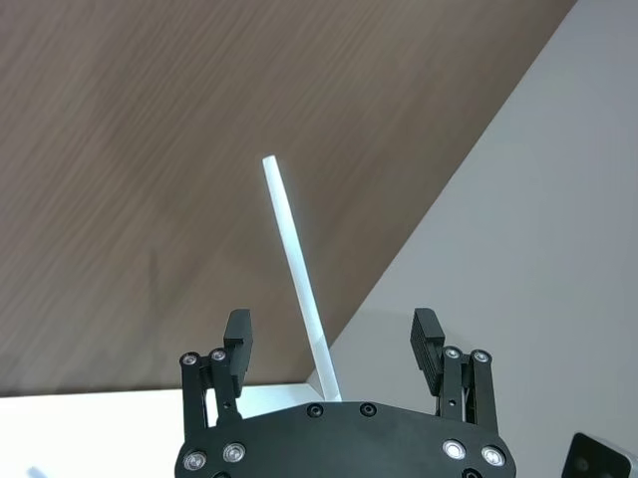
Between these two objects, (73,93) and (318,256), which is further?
(318,256)

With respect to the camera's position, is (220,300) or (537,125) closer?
(220,300)

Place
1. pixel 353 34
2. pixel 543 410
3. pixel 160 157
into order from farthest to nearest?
pixel 543 410 → pixel 353 34 → pixel 160 157

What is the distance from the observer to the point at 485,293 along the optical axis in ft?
2.09

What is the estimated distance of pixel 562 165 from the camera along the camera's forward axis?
607 mm

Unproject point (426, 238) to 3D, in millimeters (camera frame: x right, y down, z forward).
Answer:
(191, 10, 711)

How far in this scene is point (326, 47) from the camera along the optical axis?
0.37 metres

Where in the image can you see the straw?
[297, 268]

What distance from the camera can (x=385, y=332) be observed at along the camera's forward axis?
721 millimetres

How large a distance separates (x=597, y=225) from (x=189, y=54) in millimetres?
579

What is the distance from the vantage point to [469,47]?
0.54 m

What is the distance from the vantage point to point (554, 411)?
1.781 feet

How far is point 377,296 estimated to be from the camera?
738mm

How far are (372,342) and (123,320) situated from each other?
48.0cm

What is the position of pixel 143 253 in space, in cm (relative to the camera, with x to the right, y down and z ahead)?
(-15.4, 1.8, 34.0)

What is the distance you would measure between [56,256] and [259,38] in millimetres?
231

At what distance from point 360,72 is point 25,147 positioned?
313 mm

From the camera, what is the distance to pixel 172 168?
12.68 inches
